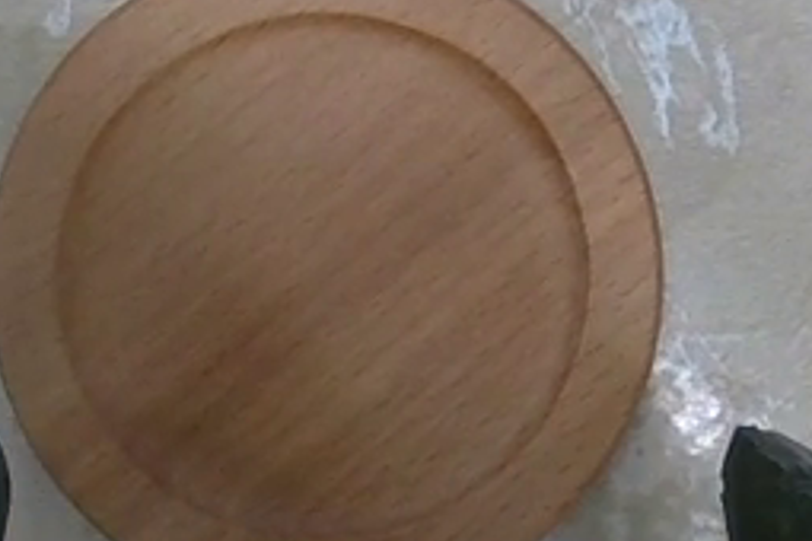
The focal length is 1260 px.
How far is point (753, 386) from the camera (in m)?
0.174
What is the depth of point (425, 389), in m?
0.168
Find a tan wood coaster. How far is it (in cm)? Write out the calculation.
Position in the image: (323, 256)
Opposite edges: (85, 38), (563, 515)
Size in pixels = √((563 − 85)² + (515 − 38)²) = 675 px
True size ≈ 9.1 cm
Distance from the camera = focal length × true size / size in pixels = 1260 × 9.1 / 675 = 17.0 cm
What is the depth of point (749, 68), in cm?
17.2
